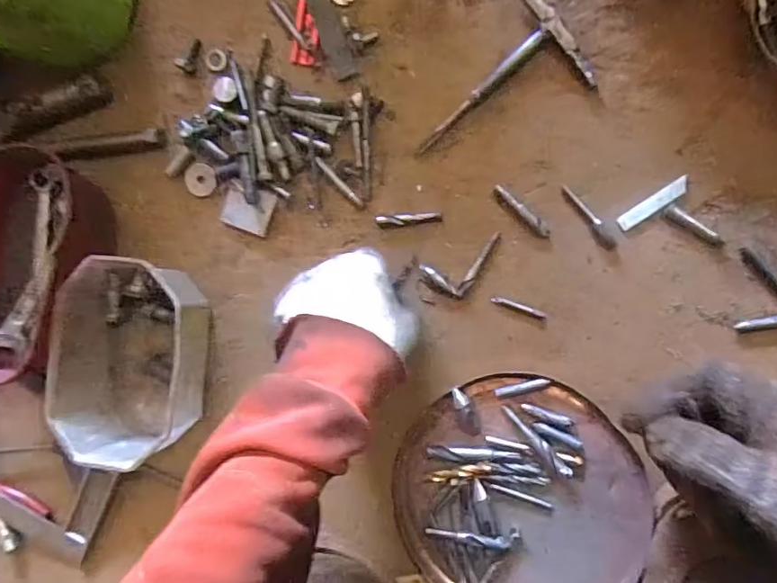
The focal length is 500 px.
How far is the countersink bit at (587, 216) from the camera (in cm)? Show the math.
Endpoints: (565, 185), (613, 249)
Physical size ≈ 6.6 cm
Apparent size = √((613 − 565)² + (249 − 185)²) = 80 px
Depth = focal length × physical size / apparent size = 500 × 6.6 / 80 = 41.2 cm
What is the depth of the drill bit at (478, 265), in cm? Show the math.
Endpoints: (501, 233), (458, 295)
Physical size ≈ 6.5 cm
Apparent size = √((501 − 458)² + (295 − 233)²) = 75 px
Depth = focal length × physical size / apparent size = 500 × 6.5 / 75 = 43.3 cm
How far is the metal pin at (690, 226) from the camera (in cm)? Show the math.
Endpoints: (666, 208), (721, 245)
Physical size ≈ 5.2 cm
Apparent size = √((721 − 666)² + (245 − 208)²) = 66 px
Depth = focal length × physical size / apparent size = 500 × 5.2 / 66 = 39.4 cm
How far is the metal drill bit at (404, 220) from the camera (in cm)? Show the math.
Endpoints: (374, 222), (442, 217)
Physical size ≈ 6.1 cm
Apparent size = √((442 − 374)² + (222 − 217)²) = 68 px
Depth = focal length × physical size / apparent size = 500 × 6.1 / 68 = 44.9 cm
